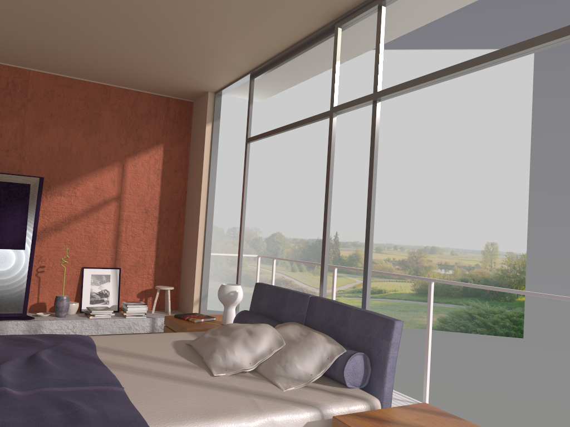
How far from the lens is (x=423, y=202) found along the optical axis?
22.2 m

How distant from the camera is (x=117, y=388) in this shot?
2.32m

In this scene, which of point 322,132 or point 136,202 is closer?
point 136,202

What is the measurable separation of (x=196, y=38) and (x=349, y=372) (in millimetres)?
3434

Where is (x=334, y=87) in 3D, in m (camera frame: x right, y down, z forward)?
(0.40, -1.03, 4.02)

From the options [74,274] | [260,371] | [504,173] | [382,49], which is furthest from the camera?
[504,173]

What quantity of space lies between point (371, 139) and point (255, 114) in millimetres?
20779

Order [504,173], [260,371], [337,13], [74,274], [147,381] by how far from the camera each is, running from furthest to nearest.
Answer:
[504,173]
[74,274]
[337,13]
[260,371]
[147,381]

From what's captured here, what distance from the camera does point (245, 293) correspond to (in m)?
23.4

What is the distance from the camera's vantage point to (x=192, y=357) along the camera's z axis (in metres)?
3.03

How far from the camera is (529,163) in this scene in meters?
21.6

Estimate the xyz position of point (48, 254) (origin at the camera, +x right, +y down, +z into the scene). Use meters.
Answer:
(-2.84, 0.49, 5.93)

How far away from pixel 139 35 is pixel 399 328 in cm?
365

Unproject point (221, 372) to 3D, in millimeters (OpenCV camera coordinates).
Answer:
(-348, 871, 2696)

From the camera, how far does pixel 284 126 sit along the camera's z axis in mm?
4781

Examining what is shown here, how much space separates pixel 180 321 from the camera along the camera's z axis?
4238 millimetres

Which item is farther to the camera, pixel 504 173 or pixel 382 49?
pixel 504 173

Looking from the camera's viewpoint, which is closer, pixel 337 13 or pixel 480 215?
pixel 337 13

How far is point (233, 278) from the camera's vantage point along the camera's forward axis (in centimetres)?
2354

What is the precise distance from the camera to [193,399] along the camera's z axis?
2273 millimetres

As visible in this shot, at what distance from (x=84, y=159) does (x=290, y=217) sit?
1734 centimetres

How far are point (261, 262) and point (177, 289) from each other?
1670 cm

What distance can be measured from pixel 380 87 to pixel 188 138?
379cm
